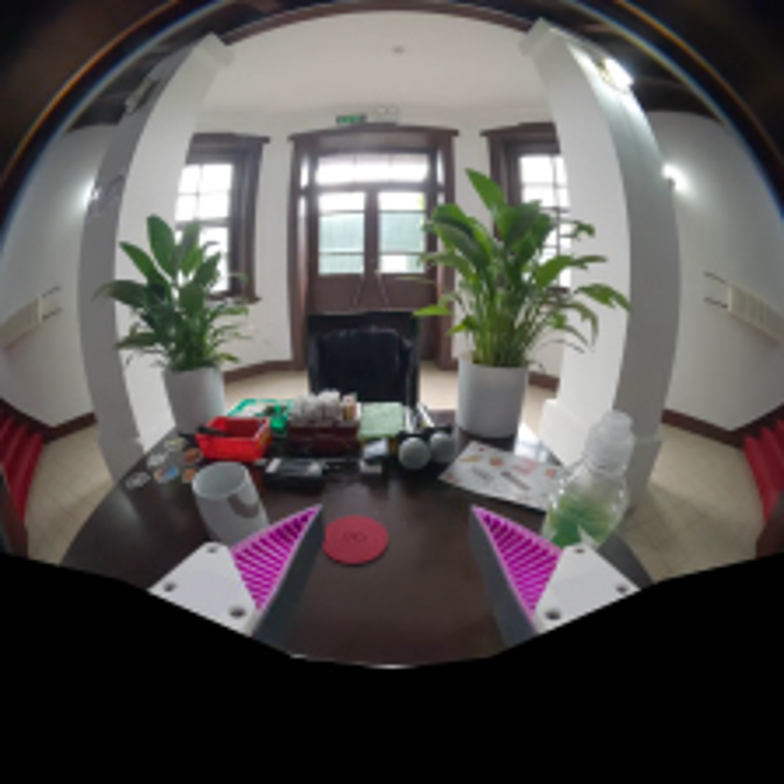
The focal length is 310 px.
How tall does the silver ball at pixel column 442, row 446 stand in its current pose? 5.4 cm
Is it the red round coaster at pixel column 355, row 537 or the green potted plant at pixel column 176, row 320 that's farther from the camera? the green potted plant
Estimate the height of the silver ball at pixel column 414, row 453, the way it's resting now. 5.5 cm
